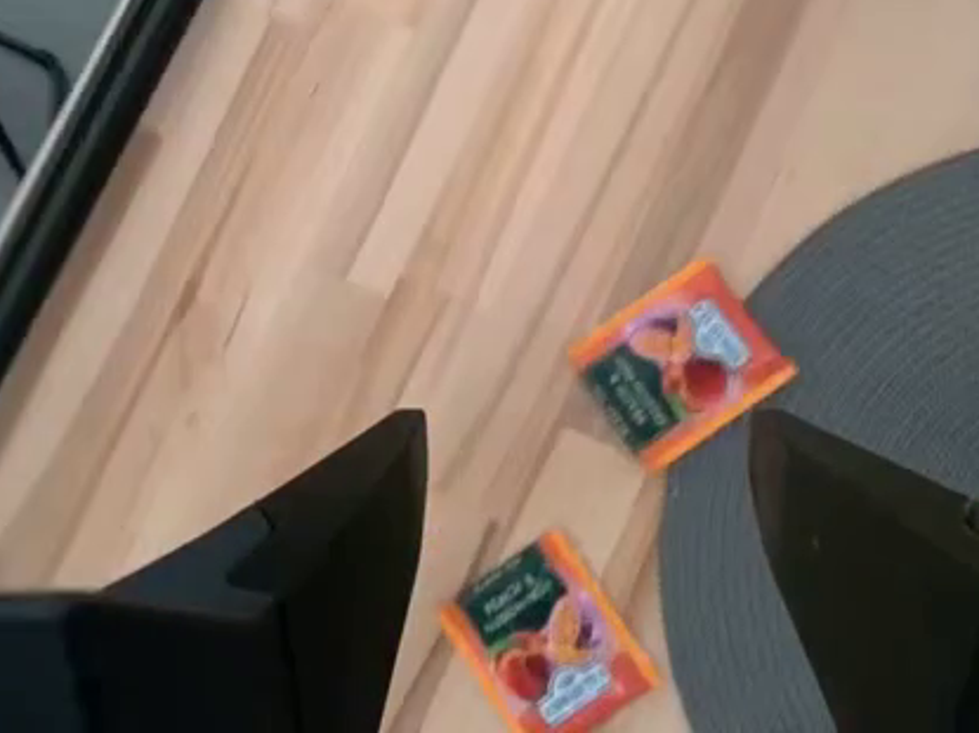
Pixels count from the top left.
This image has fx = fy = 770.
Side to side, the width of the orange tea sachet near (682, 364) is about 0.074 m.
